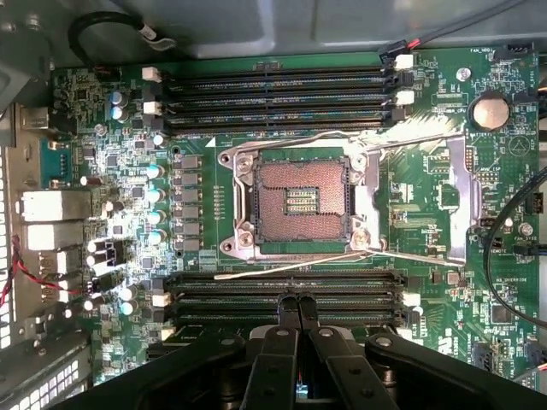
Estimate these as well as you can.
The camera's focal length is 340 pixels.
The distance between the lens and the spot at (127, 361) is 223 mm.
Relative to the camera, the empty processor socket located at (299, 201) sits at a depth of 210 mm.
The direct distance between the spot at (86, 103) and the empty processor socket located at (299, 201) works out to 154 mm.
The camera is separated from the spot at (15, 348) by 189 mm.
